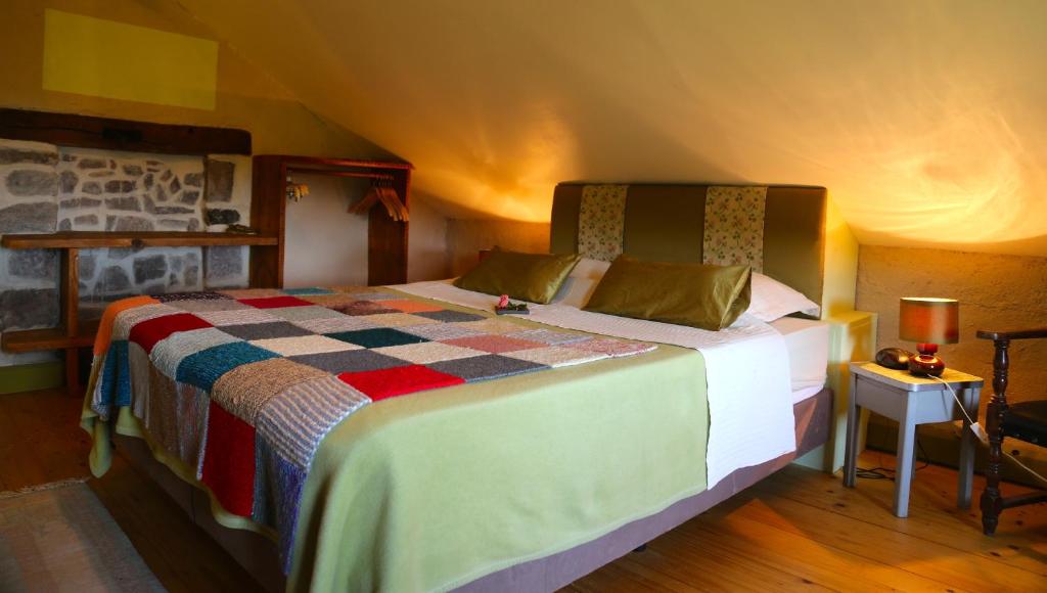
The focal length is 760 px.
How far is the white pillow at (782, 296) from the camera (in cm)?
329.0
